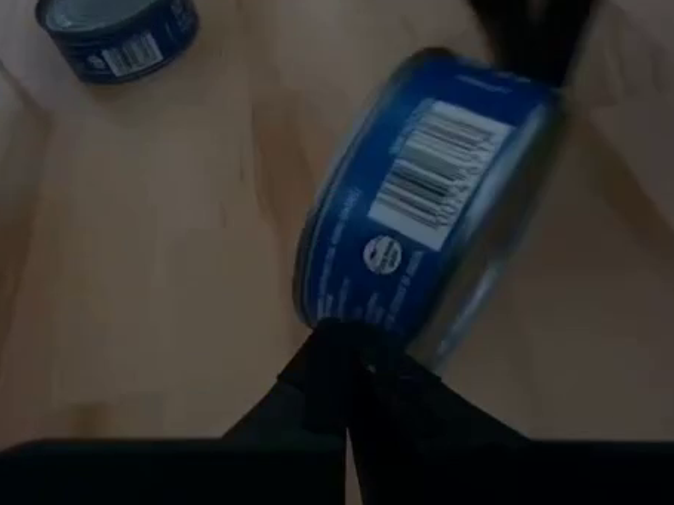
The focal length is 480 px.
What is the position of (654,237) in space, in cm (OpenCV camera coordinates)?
(11.1, -0.5, 17.4)

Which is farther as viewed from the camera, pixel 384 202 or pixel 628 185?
pixel 628 185

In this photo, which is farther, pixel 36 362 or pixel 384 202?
pixel 36 362

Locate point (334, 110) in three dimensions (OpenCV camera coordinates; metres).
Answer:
(-0.002, -0.068, 0.230)

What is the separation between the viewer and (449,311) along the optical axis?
120 millimetres

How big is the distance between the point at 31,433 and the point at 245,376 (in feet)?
0.257

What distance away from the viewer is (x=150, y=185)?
21.9cm

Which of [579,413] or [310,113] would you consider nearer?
[579,413]

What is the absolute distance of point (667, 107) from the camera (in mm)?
205

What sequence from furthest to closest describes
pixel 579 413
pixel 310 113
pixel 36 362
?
pixel 310 113 > pixel 36 362 > pixel 579 413

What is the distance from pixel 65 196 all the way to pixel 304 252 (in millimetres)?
166

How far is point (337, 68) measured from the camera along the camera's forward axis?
248 millimetres

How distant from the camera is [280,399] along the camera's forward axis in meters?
0.068

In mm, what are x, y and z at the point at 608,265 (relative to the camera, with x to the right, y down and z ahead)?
(93, 5, 170)

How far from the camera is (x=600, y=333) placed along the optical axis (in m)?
0.157

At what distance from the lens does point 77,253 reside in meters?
0.202

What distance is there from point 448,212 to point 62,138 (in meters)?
0.229

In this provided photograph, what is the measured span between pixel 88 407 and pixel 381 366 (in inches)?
5.14

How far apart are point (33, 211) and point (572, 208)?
0.773 feet

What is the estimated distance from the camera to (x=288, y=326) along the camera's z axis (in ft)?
0.562

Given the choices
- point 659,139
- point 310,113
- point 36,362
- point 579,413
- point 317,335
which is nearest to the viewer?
point 317,335

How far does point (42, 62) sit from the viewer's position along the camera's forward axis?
290 mm

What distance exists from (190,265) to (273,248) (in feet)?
0.114
